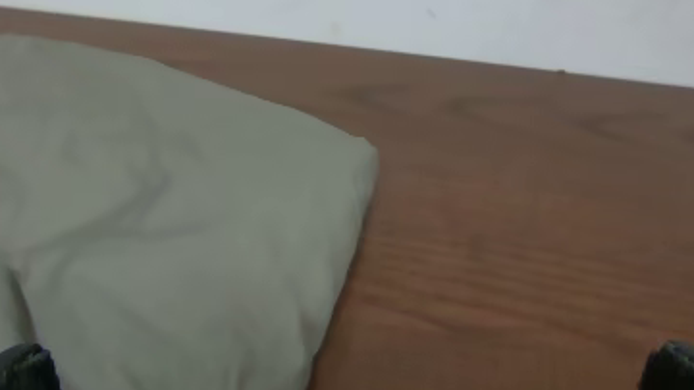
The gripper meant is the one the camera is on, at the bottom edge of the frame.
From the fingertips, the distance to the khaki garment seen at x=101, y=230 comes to 22.2 cm.
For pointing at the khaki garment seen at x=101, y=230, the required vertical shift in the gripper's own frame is down.
